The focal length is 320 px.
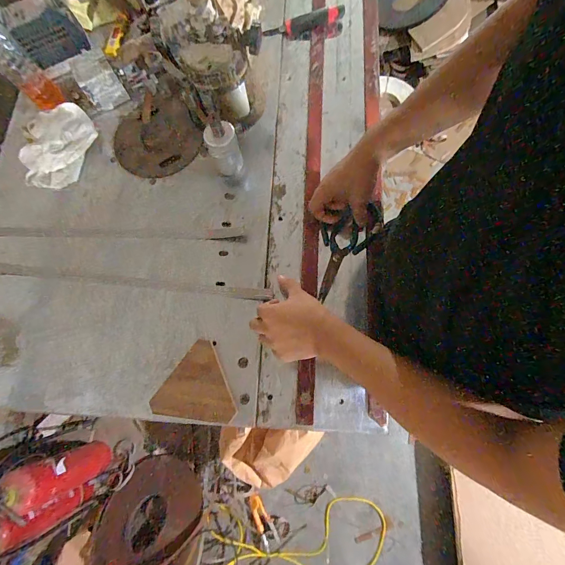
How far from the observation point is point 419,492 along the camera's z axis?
128.8 cm

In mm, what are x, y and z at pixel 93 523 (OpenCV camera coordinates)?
(-705, 898, 1209)

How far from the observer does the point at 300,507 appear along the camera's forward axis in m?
1.22

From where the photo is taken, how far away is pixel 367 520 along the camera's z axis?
1222 millimetres

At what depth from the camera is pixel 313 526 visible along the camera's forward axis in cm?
119.6

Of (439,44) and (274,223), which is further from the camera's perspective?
(439,44)

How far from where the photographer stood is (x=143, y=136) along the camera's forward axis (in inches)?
28.19

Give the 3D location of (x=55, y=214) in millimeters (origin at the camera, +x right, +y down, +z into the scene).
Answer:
(-464, -138, 662)

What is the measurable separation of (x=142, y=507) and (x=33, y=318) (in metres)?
0.93

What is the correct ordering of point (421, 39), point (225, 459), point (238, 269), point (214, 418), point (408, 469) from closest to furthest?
1. point (214, 418)
2. point (238, 269)
3. point (225, 459)
4. point (408, 469)
5. point (421, 39)

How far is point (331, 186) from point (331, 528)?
1.25 meters

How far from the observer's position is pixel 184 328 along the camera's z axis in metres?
0.58

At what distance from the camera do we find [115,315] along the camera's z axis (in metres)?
0.61

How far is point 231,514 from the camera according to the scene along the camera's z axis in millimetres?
1191

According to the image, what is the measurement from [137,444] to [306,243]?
47.43 inches

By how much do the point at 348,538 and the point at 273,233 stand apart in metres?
1.20

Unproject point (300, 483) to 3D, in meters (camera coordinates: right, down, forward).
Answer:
(0.068, 0.777, 1.256)

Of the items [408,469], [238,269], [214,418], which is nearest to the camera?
[214,418]

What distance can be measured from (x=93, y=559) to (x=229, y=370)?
1.13 m

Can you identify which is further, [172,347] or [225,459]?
[225,459]

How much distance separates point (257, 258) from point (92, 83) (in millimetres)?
491

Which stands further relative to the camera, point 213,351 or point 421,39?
point 421,39

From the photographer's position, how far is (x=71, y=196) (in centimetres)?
68.0
